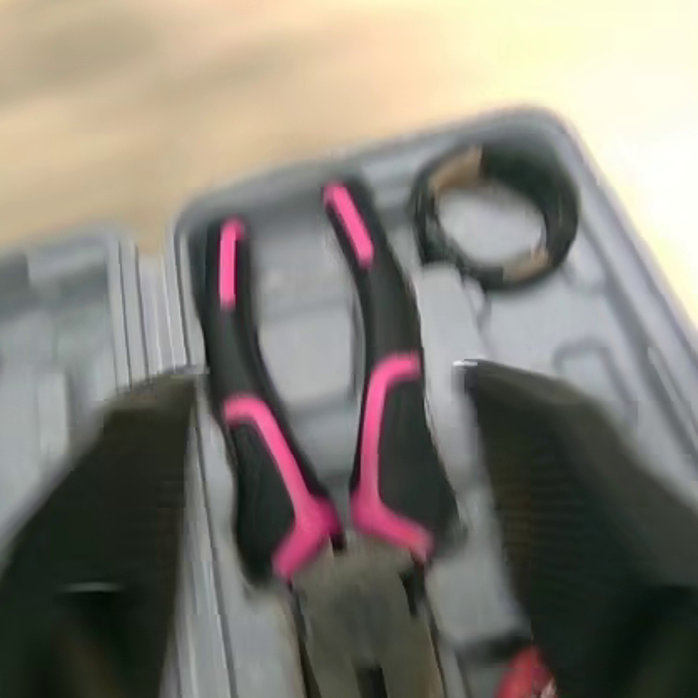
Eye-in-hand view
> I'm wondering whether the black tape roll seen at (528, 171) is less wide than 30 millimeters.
No.
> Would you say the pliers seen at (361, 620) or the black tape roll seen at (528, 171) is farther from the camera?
The black tape roll.
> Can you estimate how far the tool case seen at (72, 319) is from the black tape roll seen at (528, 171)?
14.1 centimeters.
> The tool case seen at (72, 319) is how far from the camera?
20.0 centimeters.
